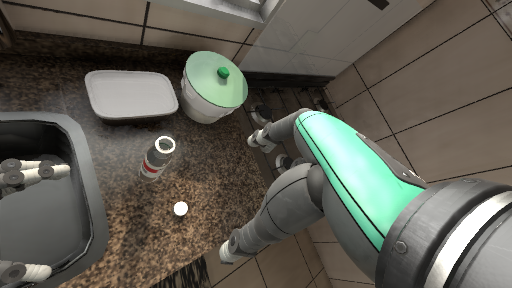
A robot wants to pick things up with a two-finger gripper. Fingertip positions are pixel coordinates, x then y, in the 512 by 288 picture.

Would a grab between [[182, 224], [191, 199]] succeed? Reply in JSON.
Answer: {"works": false, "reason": "slips"}

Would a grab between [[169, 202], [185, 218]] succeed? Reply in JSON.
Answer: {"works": true}

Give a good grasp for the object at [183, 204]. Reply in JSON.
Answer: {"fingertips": [[174, 198], [183, 219]]}

